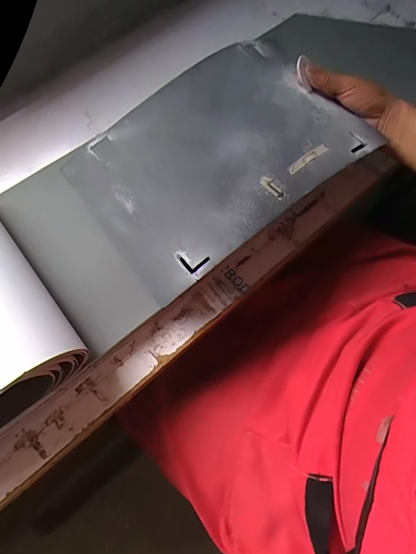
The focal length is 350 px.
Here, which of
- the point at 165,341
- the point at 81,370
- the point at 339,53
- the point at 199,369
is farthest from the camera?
the point at 339,53

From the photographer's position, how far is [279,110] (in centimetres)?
41.6

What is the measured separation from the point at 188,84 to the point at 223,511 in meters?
0.517

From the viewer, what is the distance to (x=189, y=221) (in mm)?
390

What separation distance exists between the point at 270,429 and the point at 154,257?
9.26 inches

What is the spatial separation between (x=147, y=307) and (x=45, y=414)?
0.162 meters

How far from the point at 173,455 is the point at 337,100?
492 millimetres

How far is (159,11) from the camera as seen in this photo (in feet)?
2.157

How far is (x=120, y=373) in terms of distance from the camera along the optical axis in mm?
405

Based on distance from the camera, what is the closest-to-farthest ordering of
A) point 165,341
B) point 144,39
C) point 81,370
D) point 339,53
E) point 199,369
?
point 81,370 → point 165,341 → point 199,369 → point 339,53 → point 144,39

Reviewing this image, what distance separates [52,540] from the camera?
3.137ft

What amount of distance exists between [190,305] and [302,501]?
0.764 ft

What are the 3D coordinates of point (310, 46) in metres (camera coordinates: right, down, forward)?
(0.183, -0.415, 0.632)

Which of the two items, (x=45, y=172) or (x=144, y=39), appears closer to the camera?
(x=45, y=172)

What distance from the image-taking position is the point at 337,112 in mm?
439

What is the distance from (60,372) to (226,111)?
340mm

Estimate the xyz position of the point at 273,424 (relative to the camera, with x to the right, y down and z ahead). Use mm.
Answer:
(74, 167, 398)

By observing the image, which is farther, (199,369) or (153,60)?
(153,60)

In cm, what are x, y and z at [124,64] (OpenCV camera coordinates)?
(-17.3, -44.0, 72.9)

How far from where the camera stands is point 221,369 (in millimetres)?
525

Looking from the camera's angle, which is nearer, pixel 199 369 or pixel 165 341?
pixel 165 341

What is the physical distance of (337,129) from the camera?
417mm

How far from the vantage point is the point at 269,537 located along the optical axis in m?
0.375
